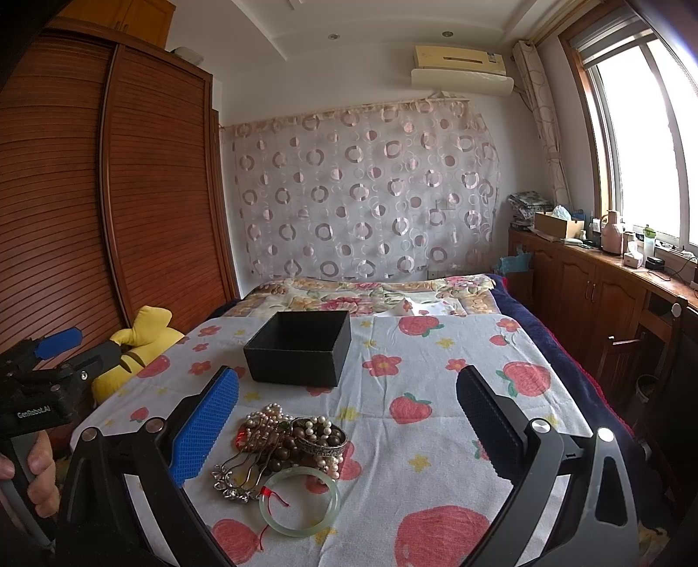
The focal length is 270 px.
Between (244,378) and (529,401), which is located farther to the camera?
(244,378)

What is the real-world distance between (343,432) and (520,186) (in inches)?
95.72

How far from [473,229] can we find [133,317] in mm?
2305

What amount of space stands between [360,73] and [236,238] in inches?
73.90

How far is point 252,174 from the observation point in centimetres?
211.0

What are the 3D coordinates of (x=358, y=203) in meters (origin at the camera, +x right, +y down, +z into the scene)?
(0.086, -0.737, 2.103)

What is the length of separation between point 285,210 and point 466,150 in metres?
1.62

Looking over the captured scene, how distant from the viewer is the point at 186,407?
76 mm

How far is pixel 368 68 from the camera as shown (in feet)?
5.51

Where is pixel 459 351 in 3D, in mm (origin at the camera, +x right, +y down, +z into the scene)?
(171, 88, 381)

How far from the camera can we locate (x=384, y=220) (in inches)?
83.73

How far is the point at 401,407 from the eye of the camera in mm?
291

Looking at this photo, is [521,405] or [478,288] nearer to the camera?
[521,405]

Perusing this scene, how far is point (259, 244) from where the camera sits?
7.627 ft

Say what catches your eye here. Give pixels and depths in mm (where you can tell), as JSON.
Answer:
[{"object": "empty black box", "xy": [301, 347]}, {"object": "pale green jade bangle", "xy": [300, 502]}, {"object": "rhinestone necklace", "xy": [231, 482]}, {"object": "wooden cabinet", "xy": [602, 284]}, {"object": "strawberry-print cloth", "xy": [436, 415], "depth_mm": 270}]

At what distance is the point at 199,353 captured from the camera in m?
0.45

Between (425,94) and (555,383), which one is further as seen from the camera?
(425,94)

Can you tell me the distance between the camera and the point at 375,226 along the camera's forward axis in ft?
7.06
